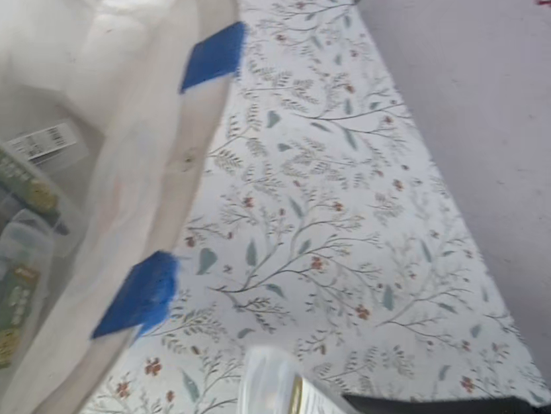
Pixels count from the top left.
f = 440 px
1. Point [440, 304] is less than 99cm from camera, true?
Yes.
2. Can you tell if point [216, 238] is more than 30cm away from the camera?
Yes.
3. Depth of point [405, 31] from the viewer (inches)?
Roughly 34.1in.
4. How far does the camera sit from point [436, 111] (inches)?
Approximately 33.6in.
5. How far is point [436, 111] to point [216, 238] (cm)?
Looks like 51.6cm.
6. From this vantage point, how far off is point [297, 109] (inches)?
Estimated at 24.9in.
